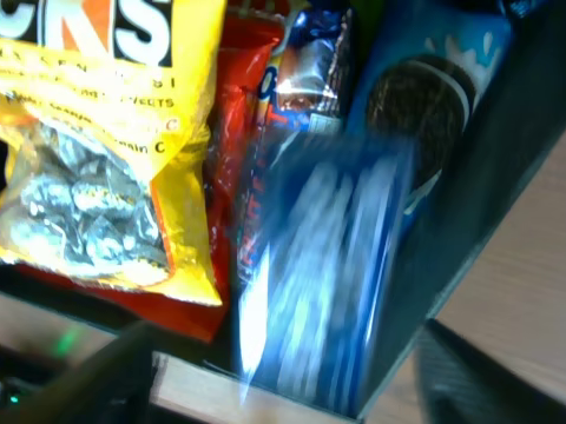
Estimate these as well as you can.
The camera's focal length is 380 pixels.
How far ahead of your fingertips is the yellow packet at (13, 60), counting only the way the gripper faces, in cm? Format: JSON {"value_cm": 3.7}
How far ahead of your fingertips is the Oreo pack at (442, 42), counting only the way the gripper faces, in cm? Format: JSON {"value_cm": 5.2}
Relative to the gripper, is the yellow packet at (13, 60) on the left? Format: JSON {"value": true}
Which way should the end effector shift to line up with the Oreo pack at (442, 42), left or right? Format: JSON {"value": "right"}
